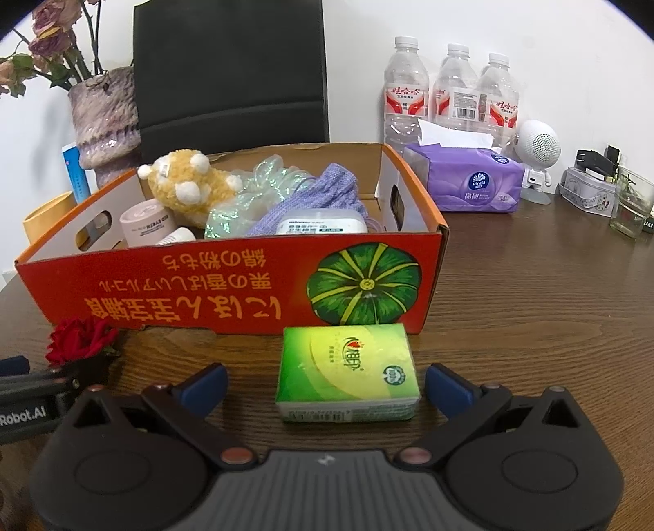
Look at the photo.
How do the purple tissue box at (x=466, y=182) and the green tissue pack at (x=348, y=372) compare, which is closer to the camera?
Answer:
The closer one is the green tissue pack.
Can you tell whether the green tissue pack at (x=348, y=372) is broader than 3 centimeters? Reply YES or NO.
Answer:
YES
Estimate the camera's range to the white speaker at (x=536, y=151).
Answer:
It's roughly 34.3 centimeters from the lens.
